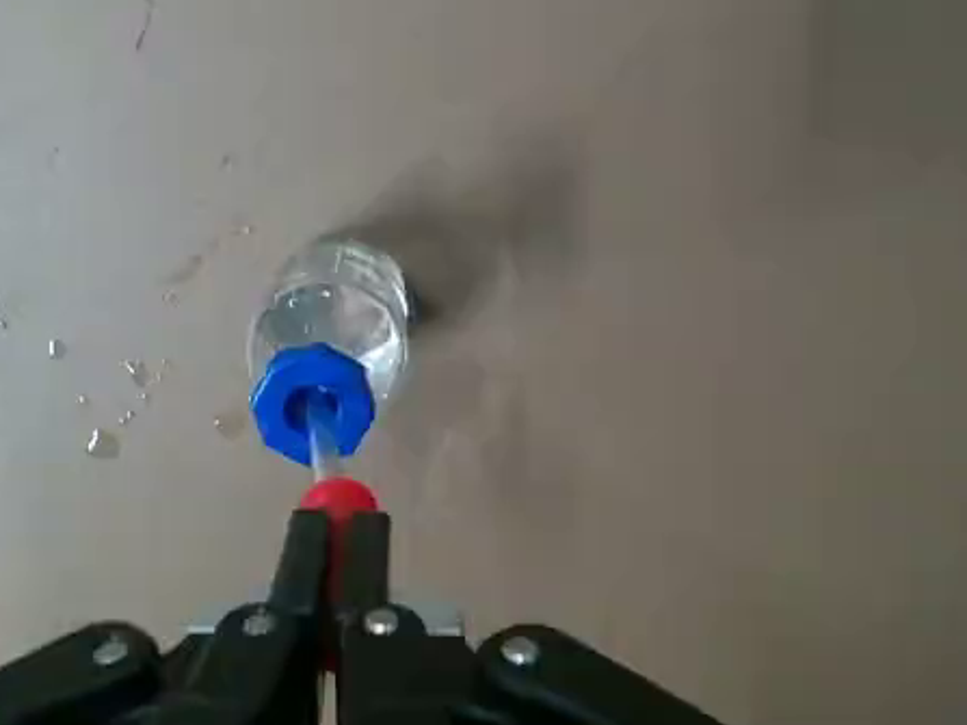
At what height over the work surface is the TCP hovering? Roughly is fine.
194 mm

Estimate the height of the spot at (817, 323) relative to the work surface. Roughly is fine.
0 mm

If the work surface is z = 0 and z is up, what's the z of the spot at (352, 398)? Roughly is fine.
107 mm

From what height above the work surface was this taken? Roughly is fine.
329 mm

